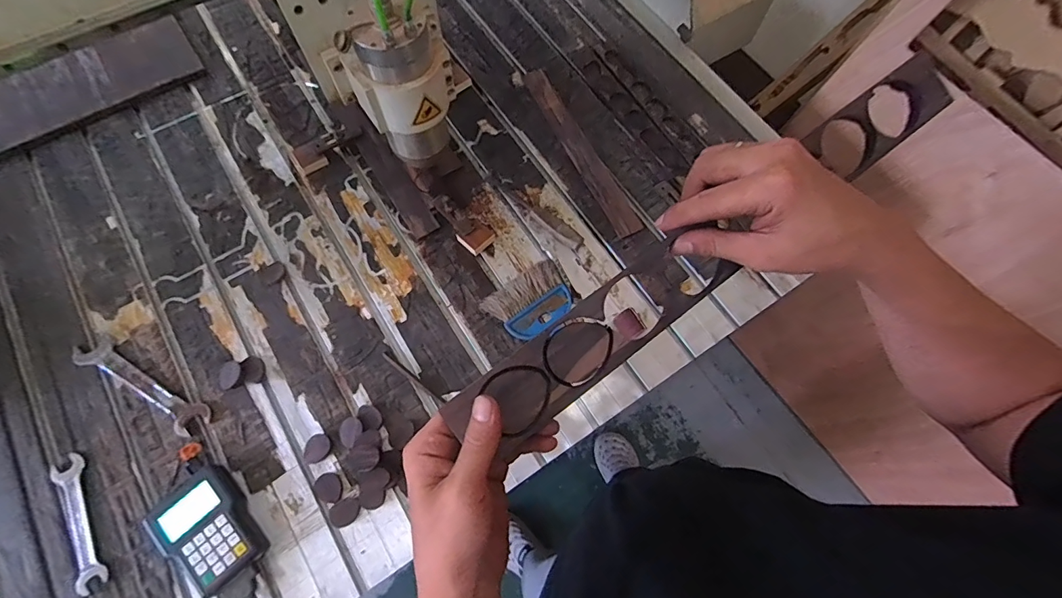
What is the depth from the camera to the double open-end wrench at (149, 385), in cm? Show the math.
Edge pixels: (75, 347), (190, 422)
Physical size across the view ≈ 21.4 cm
Size in pixels = √((190 − 75)² + (422 − 347)²) = 137 px
Focal length ≈ 460 px
Distance = focal length × physical size ÷ size in pixels = 460 × 21.4 ÷ 137 = 71.9 cm
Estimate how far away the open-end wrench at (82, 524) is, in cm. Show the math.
Edge pixels: (72, 451), (101, 583)
Physical size across the view ≈ 18.8 cm
Size in pixels = √((101 − 72)² + (583 − 451)²) = 135 px
Distance = focal length × physical size ÷ size in pixels = 460 × 18.8 ÷ 135 = 64.1 cm
